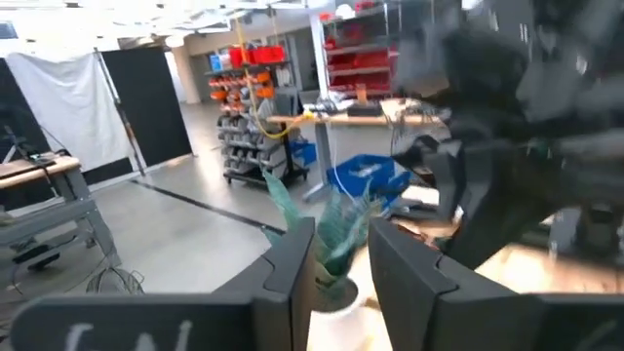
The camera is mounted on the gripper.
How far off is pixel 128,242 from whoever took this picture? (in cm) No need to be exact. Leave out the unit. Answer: 269
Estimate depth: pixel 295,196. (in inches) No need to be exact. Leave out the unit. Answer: 121
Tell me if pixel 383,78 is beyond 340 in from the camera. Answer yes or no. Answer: No
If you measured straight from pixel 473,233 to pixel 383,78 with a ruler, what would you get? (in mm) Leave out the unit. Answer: 4898
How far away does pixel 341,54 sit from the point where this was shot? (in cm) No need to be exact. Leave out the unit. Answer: 500
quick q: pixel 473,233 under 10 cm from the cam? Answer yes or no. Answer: No
